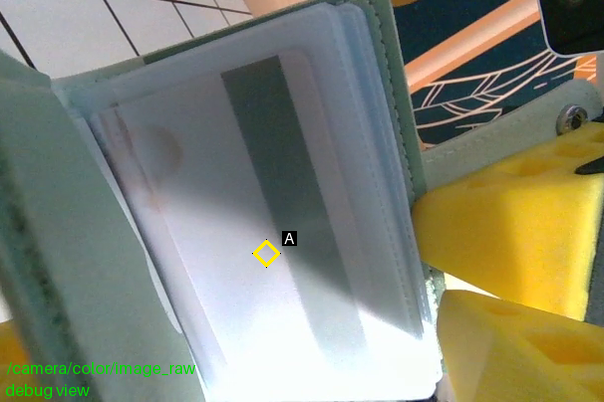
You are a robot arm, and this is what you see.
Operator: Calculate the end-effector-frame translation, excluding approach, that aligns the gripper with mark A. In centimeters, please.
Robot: Correction is 0.5 centimetres left and 1.9 centimetres up.
